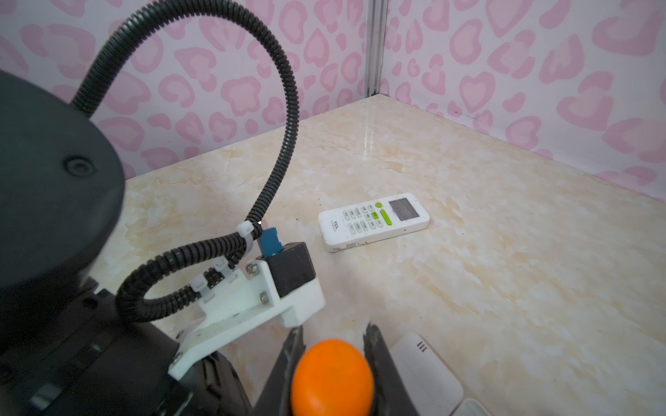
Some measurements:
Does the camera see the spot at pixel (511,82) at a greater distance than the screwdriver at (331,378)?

yes

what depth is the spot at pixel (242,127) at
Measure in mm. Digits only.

565

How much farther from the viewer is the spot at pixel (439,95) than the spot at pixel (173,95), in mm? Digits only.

102

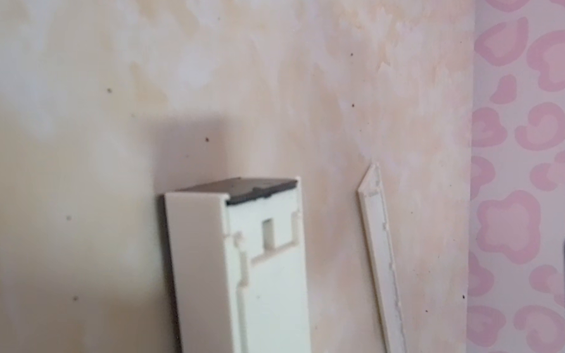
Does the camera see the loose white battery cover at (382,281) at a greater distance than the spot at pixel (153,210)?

yes

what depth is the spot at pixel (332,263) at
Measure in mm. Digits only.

185

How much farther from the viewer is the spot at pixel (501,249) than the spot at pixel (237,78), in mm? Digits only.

479

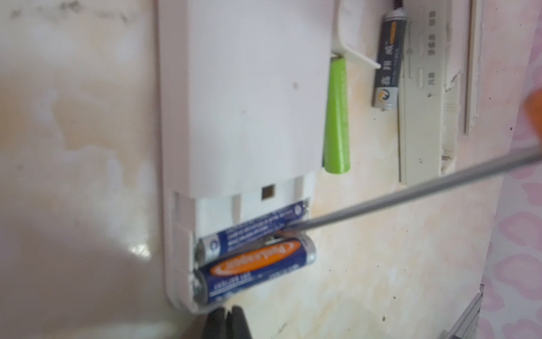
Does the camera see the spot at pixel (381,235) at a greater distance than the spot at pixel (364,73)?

yes

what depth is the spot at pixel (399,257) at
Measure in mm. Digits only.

234

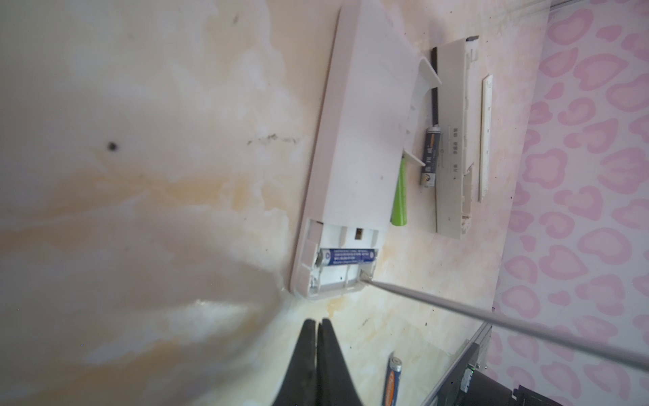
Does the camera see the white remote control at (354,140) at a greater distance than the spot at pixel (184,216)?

yes

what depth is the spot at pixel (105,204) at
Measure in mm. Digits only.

59

